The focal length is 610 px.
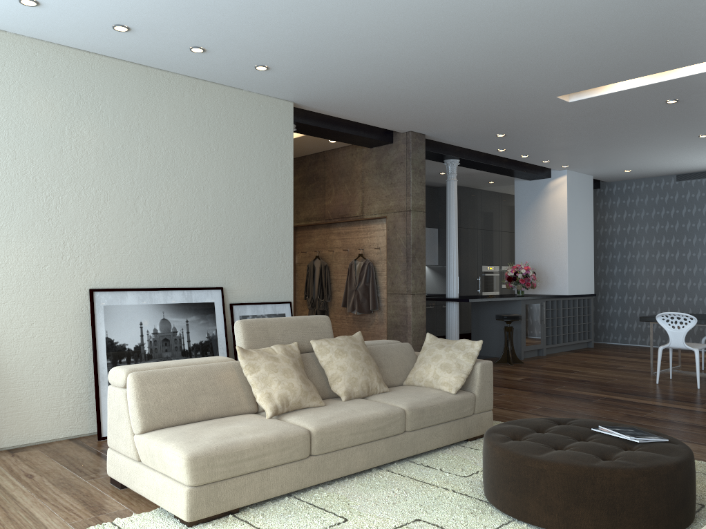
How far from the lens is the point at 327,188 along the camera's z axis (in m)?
8.51

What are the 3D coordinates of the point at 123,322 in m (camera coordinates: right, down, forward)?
(-1.83, 0.47, 4.89)

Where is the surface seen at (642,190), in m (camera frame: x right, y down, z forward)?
(5.18, -1.33, 10.94)

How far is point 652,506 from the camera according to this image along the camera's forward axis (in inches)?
109

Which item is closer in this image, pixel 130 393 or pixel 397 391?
pixel 130 393

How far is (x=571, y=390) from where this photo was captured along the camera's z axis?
662cm

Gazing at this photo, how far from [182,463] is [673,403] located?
194 inches

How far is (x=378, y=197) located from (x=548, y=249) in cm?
392

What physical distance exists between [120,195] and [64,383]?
4.99 feet

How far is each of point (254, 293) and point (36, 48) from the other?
2671 mm

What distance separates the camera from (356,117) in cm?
679

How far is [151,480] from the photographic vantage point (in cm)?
319

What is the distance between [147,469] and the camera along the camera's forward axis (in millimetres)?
3244

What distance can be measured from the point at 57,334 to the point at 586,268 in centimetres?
856

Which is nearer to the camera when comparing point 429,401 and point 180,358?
point 429,401

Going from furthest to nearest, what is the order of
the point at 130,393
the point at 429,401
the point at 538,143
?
the point at 538,143 > the point at 429,401 > the point at 130,393

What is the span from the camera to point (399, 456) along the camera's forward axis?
3938mm

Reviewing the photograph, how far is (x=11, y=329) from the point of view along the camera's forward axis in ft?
14.4

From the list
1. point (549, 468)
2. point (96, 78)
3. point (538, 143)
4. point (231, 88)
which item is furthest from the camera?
point (538, 143)

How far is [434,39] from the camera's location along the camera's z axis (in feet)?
15.0

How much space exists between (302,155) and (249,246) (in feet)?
11.2

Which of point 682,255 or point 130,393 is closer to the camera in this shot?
point 130,393

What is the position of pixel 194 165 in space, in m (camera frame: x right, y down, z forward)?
(-1.40, -0.88, 5.41)
